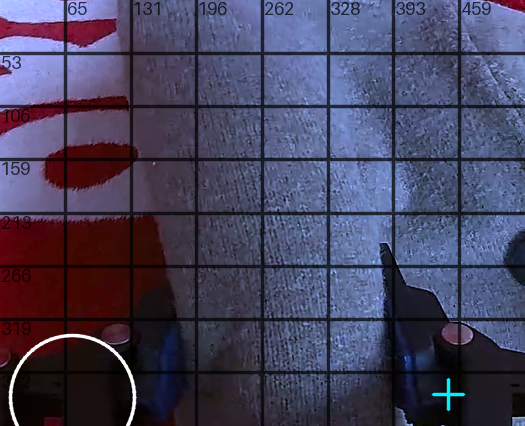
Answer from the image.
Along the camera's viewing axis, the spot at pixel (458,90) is 138mm out.
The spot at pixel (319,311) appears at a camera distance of 86mm.
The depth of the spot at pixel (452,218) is 125mm.
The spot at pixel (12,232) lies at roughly 160mm from the camera.
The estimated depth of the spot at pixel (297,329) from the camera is 84mm.
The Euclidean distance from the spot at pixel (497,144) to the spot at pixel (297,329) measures 99mm.
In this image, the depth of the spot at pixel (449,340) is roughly 76mm.
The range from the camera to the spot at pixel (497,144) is 129mm.
